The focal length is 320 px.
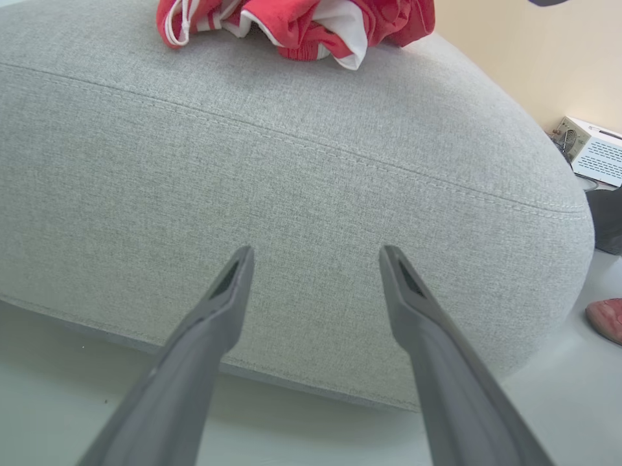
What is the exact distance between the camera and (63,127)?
19.0 centimetres

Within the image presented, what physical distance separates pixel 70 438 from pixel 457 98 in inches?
18.32

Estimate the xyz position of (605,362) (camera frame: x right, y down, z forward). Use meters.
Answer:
(0.504, 0.221, 0.504)

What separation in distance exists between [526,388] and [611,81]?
135.6cm

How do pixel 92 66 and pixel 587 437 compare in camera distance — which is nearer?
pixel 92 66

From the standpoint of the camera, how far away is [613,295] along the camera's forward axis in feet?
2.128

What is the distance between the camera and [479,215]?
0.640ft

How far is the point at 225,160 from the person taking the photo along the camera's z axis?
0.191 m

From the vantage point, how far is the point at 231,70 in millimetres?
204

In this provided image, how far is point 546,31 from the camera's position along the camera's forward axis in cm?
109.3

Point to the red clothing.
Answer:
[300, 26]

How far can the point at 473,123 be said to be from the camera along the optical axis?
0.219 meters

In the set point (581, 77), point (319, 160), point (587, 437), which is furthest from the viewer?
point (581, 77)

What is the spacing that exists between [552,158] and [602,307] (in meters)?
0.531

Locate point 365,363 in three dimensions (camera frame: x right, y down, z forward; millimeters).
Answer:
(38, 93, 219)

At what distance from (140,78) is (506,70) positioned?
138.5cm

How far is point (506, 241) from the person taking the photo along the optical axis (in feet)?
0.651

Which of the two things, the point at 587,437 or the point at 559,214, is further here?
the point at 587,437

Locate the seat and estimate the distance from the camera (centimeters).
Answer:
[262, 167], 19.1 centimeters
